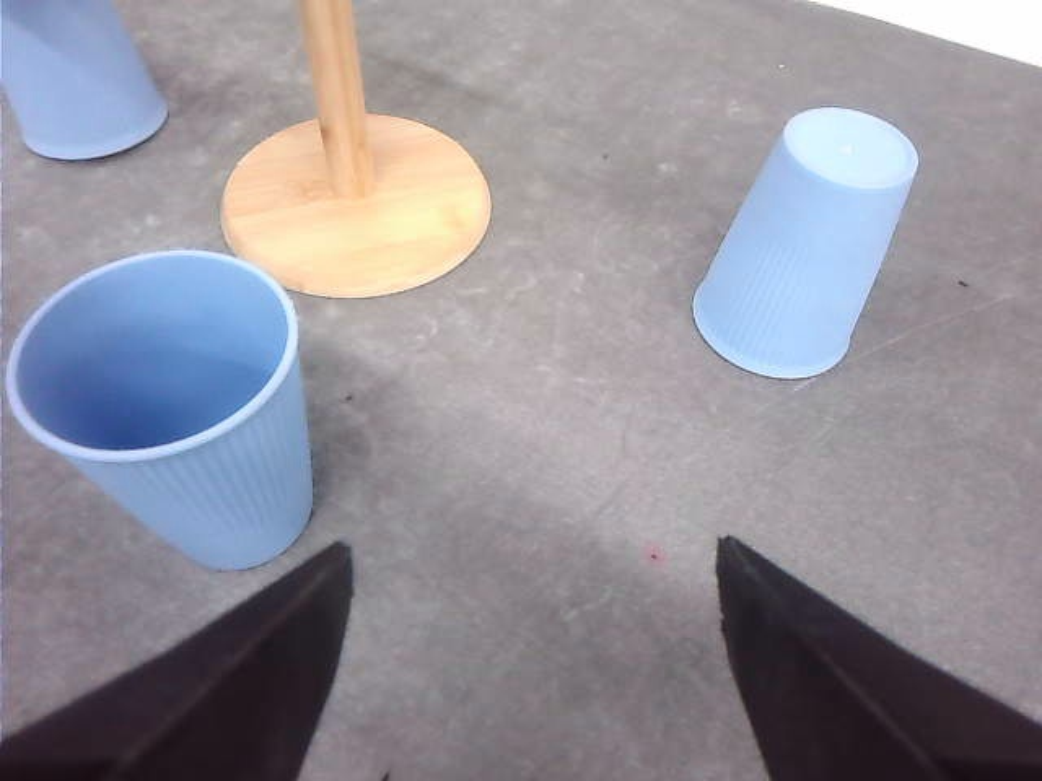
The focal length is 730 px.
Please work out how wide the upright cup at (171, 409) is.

10.7 cm

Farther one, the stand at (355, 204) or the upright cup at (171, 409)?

The stand

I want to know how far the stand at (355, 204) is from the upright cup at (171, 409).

17.2 cm

